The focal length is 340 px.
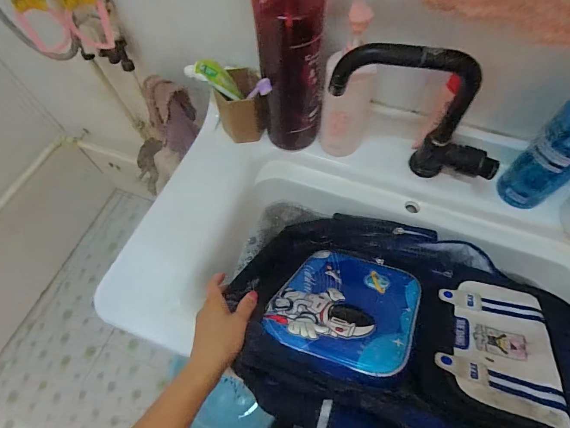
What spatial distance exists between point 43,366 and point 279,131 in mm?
1339

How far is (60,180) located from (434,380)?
1.442 meters

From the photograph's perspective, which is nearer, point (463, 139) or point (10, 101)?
point (463, 139)

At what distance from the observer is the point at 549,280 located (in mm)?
541

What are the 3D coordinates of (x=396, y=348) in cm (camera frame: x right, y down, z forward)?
(12.8, 15.4, 38.9)

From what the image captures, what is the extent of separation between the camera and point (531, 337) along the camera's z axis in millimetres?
410

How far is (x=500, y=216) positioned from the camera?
565 millimetres

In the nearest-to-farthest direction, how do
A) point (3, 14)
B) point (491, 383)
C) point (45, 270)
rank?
point (491, 383), point (3, 14), point (45, 270)

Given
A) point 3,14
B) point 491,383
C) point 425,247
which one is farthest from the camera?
point 3,14

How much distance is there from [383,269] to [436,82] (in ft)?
1.030

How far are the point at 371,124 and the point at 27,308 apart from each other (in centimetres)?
145.7

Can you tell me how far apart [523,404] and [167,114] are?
2.192 ft

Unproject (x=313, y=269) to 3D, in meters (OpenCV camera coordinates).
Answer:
(0.046, 0.088, 0.536)

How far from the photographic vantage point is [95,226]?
1.509m

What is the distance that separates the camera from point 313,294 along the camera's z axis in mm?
468

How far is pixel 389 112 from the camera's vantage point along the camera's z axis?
57.8cm

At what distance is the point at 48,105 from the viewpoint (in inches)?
45.61

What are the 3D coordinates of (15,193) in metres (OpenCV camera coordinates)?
(-0.930, -0.069, 1.187)

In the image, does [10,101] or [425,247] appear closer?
[425,247]

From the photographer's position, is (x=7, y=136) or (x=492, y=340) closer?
(x=492, y=340)

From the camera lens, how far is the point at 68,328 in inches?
54.76

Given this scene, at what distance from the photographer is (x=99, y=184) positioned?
58.19 inches

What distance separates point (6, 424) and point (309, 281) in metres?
1.377
